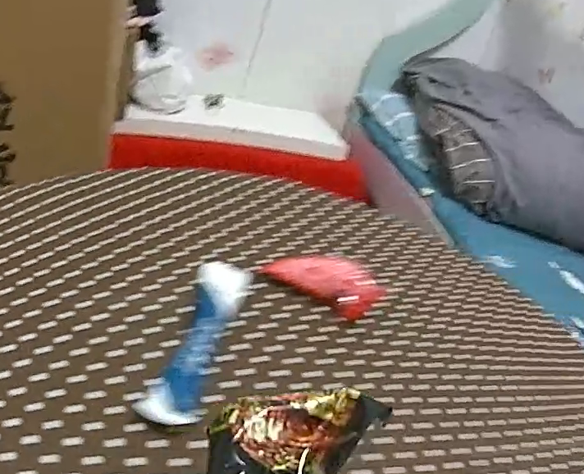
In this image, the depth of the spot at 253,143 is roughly 1.421 meters.
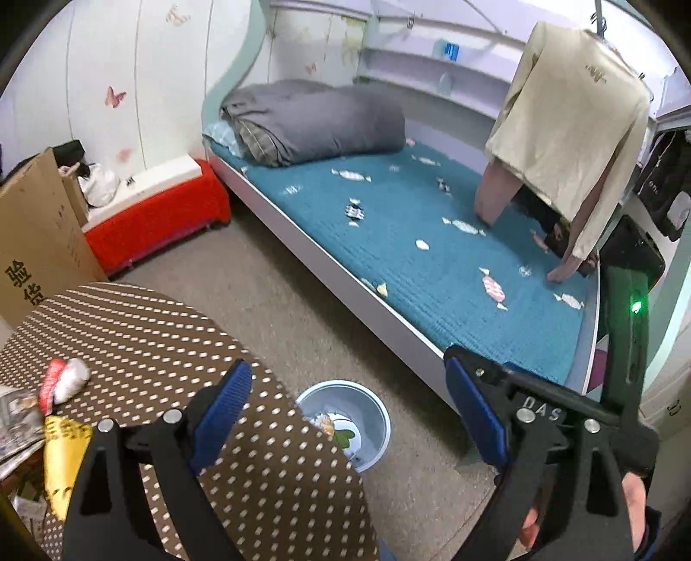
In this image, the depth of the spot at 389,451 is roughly 0.760 meters.
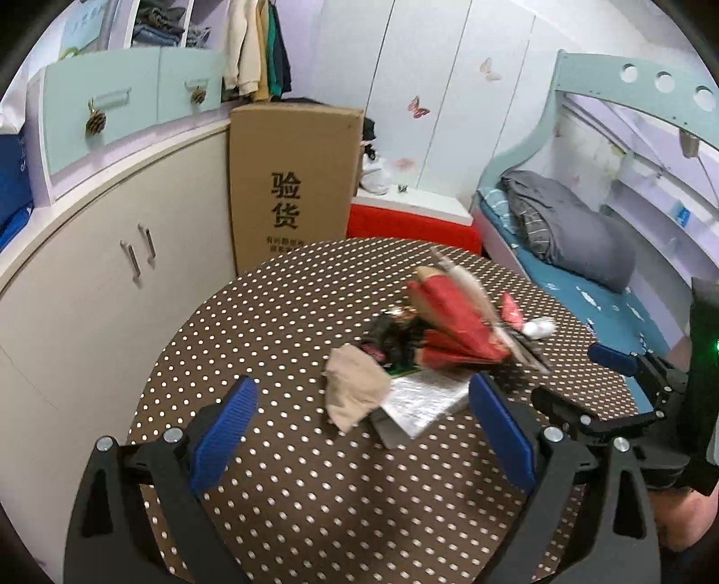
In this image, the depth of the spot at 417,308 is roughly 0.178 meters.
